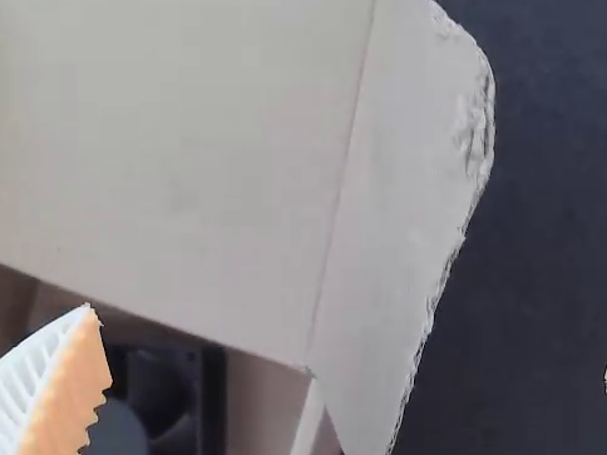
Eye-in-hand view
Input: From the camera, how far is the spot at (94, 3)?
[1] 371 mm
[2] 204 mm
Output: 2
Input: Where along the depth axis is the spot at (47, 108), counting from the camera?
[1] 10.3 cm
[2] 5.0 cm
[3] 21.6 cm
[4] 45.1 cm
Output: 3
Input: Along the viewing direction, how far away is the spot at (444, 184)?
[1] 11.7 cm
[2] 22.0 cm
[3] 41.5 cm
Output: 1
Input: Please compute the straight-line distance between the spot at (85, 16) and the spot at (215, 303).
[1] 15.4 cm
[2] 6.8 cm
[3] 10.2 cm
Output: 3
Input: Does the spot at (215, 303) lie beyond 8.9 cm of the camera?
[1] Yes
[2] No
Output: 1
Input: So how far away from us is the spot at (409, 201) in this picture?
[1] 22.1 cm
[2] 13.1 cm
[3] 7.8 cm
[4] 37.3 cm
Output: 2
